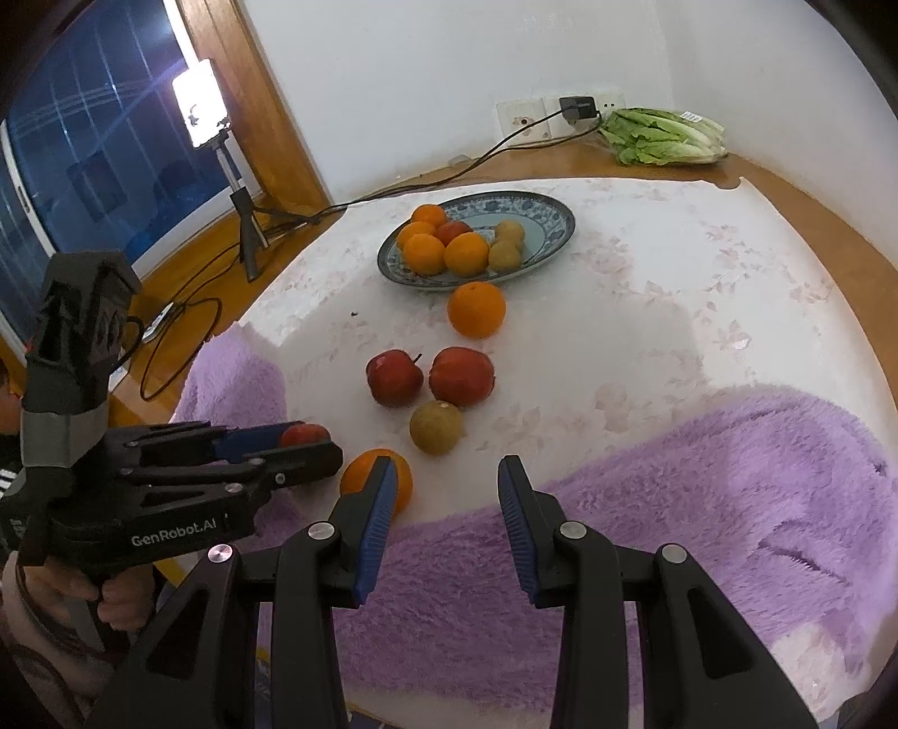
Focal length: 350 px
If someone wrongly assumed the plugged charger and the round orange located at column 475, row 309 were equally far from the camera, would they underestimate or overestimate how big the plugged charger is compared with the round orange located at column 475, row 309? Underestimate.
If you rotated this photo by 180 degrees, would the plugged charger be the higher of the two, compared with the round orange located at column 475, row 309? No.
With one ping from a sonar on the camera, would it pick up the echo off the plugged charger before the one off the round orange located at column 475, row 309? No.
